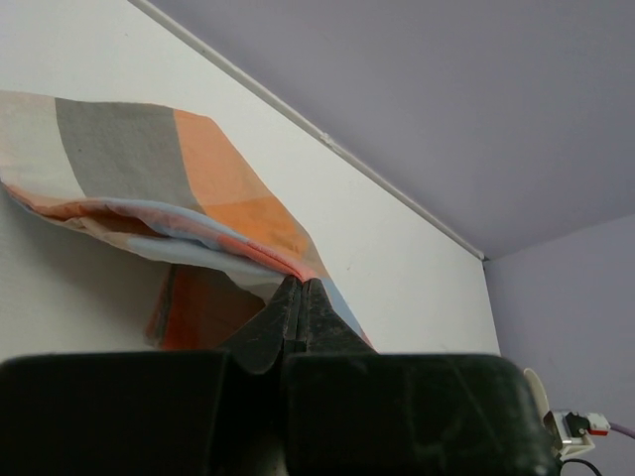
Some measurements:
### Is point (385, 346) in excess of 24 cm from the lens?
Yes

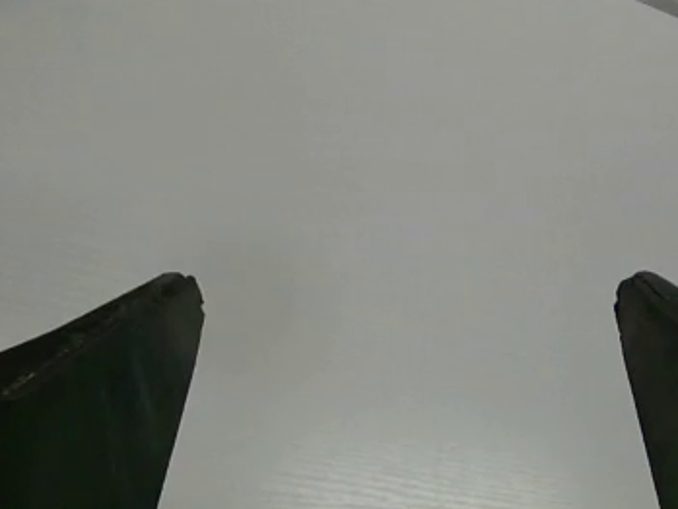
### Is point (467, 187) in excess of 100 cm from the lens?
No

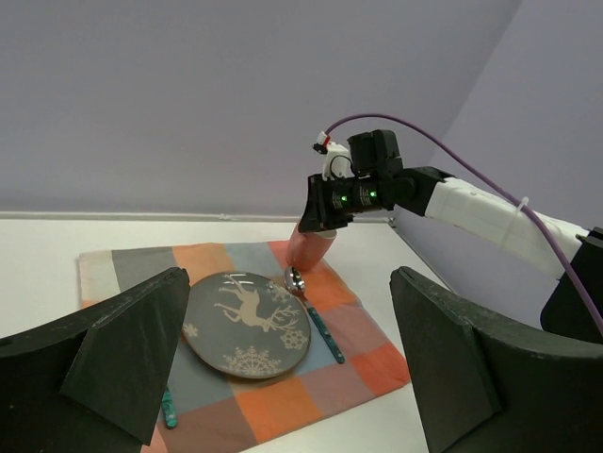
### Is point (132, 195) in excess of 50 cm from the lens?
Yes

